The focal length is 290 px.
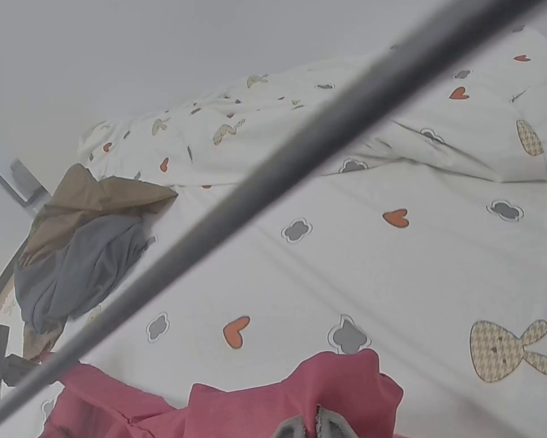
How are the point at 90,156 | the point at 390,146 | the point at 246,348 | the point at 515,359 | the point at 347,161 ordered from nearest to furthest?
the point at 515,359, the point at 246,348, the point at 390,146, the point at 347,161, the point at 90,156

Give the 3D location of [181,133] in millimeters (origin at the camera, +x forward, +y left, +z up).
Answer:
(833, 264, 247)

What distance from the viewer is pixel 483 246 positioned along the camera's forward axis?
0.895 feet

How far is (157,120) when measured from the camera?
984mm

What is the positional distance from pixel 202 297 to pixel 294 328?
16.0cm

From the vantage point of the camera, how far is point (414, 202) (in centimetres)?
36.6

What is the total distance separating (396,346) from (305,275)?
14.4 centimetres

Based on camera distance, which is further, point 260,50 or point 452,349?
point 260,50

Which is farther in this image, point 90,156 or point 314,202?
point 90,156

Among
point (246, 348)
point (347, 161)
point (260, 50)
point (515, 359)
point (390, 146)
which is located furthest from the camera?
point (260, 50)

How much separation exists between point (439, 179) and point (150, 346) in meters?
0.475

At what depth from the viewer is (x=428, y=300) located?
0.260 metres

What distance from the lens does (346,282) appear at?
0.320 meters

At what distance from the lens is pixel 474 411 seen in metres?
0.169

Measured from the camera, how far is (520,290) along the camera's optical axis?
0.220 metres

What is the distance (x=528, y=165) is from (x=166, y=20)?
1105 millimetres

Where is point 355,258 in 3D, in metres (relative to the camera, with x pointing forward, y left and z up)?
(0.339, -0.098, -0.046)

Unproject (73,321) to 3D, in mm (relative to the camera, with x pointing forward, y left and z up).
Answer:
(517, 412, -190)

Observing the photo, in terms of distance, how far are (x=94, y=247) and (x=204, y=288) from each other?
26.3 cm

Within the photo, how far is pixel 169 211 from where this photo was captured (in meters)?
0.657

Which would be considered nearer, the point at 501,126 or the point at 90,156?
the point at 501,126

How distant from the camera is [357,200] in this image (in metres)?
0.416

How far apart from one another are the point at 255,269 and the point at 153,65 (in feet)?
3.305
